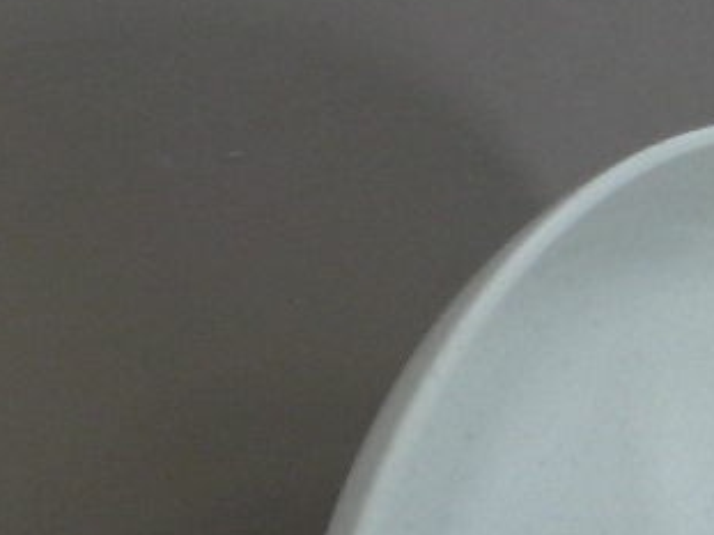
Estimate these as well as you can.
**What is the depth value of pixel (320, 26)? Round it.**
24 centimeters

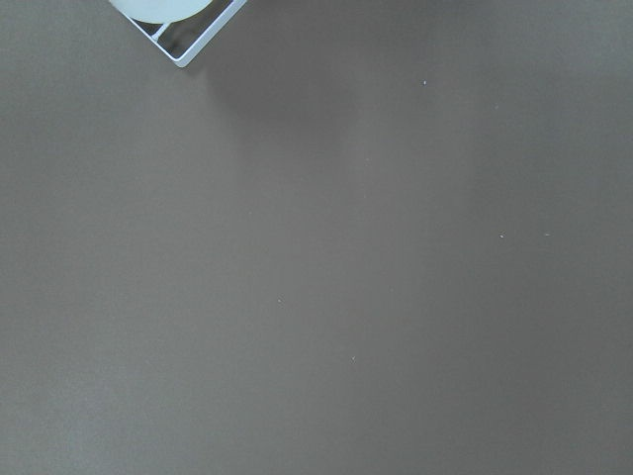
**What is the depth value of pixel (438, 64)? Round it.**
35 centimeters

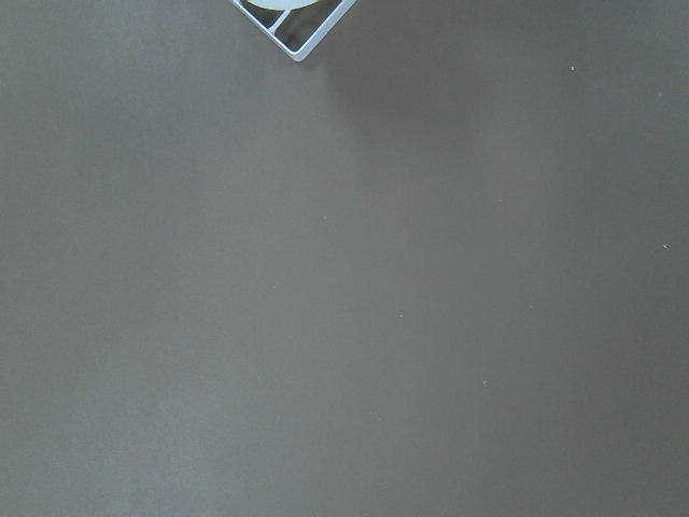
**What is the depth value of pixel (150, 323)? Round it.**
37 centimeters

